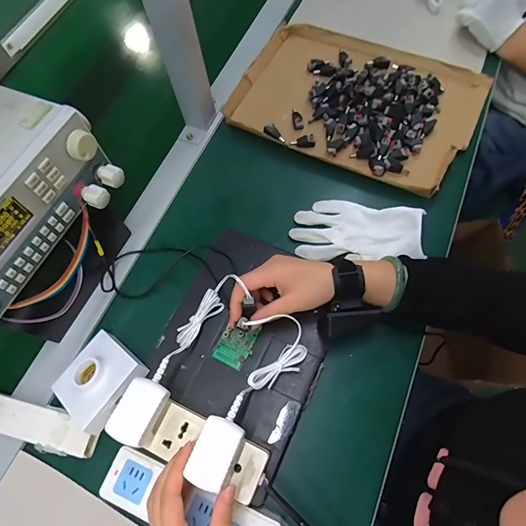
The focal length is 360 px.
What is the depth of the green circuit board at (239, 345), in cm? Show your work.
Edge pixels: (259, 325), (235, 370)
Real size ≈ 6.1 cm
Size in pixels = √((259 - 235)² + (370 - 325)²) = 51 px
Distance from the camera = focal length · real size / size in pixels = 360 · 6.1 / 51 = 43.1 cm
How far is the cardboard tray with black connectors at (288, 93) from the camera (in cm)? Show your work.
Edge pixels: (251, 63), (470, 141)
Real size ≈ 38.7 cm
Size in pixels = √((470 - 251)² + (141 - 63)²) = 232 px
Distance from the camera = focal length · real size / size in pixels = 360 · 38.7 / 232 = 60.1 cm
